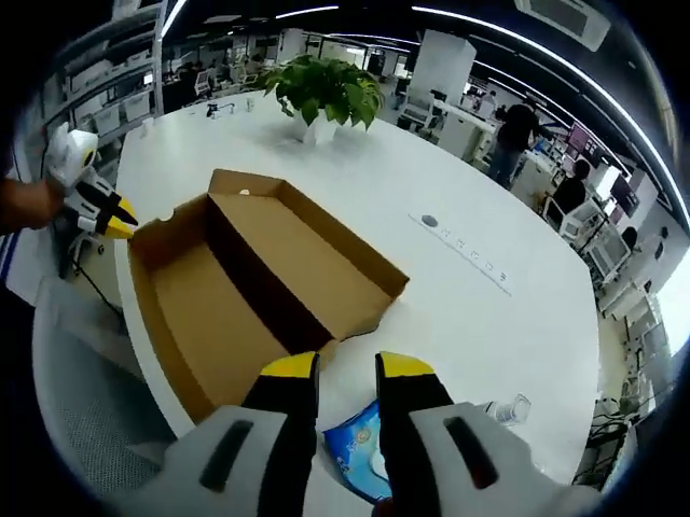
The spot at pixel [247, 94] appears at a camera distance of 122 cm.
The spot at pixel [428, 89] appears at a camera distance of 389 cm.
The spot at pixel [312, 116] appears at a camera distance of 50 cm.
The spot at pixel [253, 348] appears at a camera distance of 25 cm.
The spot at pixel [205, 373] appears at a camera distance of 21 cm.
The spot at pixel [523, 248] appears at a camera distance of 51 cm.
